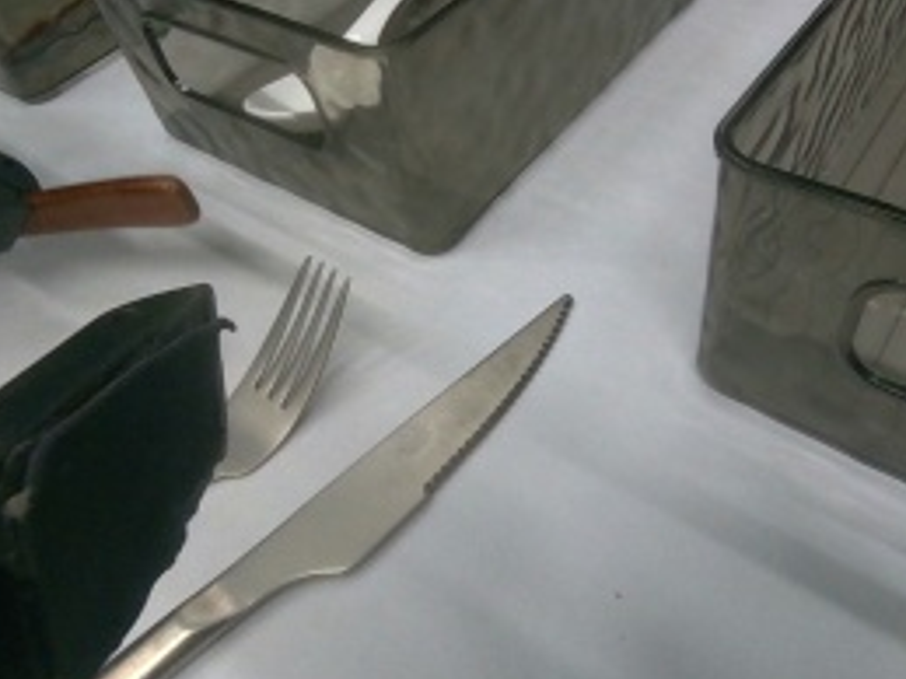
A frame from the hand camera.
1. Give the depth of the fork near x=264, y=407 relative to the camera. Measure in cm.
20.9
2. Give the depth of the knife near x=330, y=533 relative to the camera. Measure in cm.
18.3
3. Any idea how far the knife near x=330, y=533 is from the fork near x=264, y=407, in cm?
4.4
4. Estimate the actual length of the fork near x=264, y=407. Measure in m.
0.061
